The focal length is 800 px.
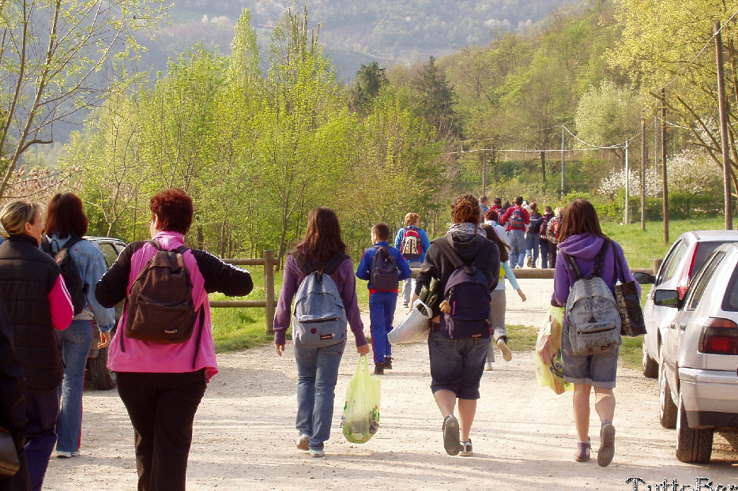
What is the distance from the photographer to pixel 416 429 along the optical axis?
7.40 metres

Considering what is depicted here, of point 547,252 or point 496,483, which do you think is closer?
point 496,483

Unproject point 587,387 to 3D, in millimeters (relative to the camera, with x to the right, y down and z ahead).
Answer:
(1652, 1079, 6073)

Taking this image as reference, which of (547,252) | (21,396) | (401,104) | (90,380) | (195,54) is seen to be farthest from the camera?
(401,104)

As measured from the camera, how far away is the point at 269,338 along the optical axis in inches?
535

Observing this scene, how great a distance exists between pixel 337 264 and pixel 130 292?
2.21 m

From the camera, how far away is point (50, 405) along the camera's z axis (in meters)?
4.72

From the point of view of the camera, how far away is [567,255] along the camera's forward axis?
605cm

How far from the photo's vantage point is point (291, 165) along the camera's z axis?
30372 mm

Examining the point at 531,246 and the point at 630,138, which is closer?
the point at 531,246

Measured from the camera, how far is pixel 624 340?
515 inches

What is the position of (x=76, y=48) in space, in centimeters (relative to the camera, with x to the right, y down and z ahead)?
(-462, -311, 1272)

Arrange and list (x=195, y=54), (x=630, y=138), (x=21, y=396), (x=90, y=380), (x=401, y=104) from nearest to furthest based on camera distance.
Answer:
(x=21, y=396), (x=90, y=380), (x=195, y=54), (x=401, y=104), (x=630, y=138)

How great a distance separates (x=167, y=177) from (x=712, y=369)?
82.2 ft

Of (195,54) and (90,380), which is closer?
(90,380)

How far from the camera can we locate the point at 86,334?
5.98m

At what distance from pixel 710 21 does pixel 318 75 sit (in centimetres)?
1447

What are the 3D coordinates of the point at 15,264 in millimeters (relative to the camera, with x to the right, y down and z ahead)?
(-2016, 110, 4602)

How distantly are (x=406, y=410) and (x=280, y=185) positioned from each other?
23388mm

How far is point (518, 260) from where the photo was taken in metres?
24.1

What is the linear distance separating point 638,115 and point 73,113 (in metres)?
64.1

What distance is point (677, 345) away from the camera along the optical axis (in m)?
6.47

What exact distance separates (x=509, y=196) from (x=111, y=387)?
71868 millimetres
